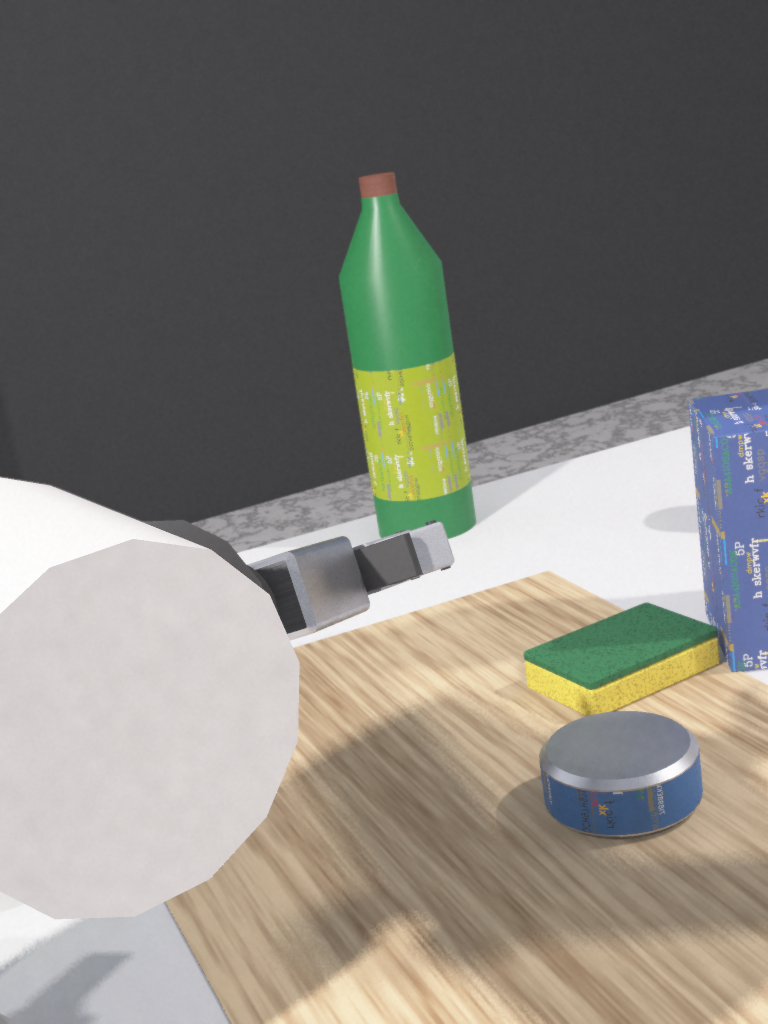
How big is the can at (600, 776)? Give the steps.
True span ≈ 8.3 cm
Endpoints: (542, 782), (700, 767)
Span in pixels = √((700 − 542)² + (782 − 767)²) = 159 px
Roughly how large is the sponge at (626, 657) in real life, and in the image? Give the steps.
True span ≈ 11.7 cm
Endpoints: (540, 692), (708, 624)
Span in pixels = √((708 − 540)² + (692 − 624)²) = 181 px
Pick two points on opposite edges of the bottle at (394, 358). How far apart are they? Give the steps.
True span ≈ 8.5 cm
Endpoints: (353, 364), (452, 350)
Span in pixels = √((452 − 353)² + (364 − 350)²) = 100 px
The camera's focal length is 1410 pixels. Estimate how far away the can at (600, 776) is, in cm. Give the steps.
Depth = focal length × true span ÷ span in pixels = 1410 × 8.3 ÷ 159 = 73.6 cm
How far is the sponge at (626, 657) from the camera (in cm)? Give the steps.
Depth = focal length × true span ÷ span in pixels = 1410 × 11.7 ÷ 181 = 91.1 cm
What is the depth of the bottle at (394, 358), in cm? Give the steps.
Depth = focal length × true span ÷ span in pixels = 1410 × 8.5 ÷ 100 = 119.8 cm
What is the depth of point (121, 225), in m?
3.423
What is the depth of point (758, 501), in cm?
85.8
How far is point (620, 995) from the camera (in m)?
0.613
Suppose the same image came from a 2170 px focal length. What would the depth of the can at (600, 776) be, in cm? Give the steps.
Depth = focal length × true span ÷ span in pixels = 2170 × 8.3 ÷ 159 = 113.3 cm
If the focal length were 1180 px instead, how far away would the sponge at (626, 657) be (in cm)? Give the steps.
Depth = focal length × true span ÷ span in pixels = 1180 × 11.7 ÷ 181 = 76.3 cm
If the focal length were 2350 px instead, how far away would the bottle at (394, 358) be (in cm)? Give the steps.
Depth = focal length × true span ÷ span in pixels = 2350 × 8.5 ÷ 100 = 199.8 cm
